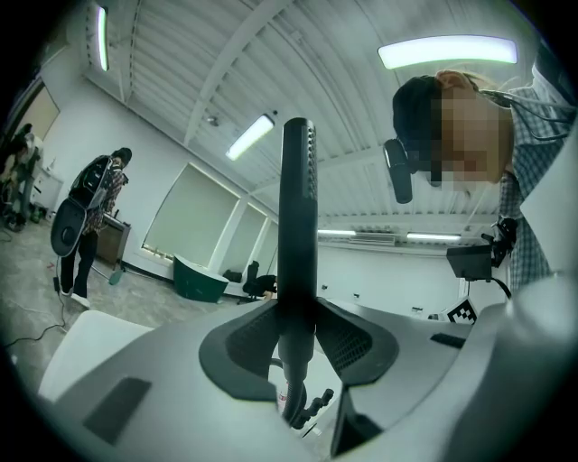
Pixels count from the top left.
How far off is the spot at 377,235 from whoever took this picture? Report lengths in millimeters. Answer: Approximately 3437 millimeters.
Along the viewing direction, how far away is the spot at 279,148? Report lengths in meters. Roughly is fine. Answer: Roughly 2.11 meters from the viewpoint.
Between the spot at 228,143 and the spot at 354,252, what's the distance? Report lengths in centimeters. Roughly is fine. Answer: Estimated: 467 centimeters.
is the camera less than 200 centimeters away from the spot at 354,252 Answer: no
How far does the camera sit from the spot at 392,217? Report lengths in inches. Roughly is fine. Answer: Close to 103 inches.
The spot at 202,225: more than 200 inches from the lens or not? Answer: no
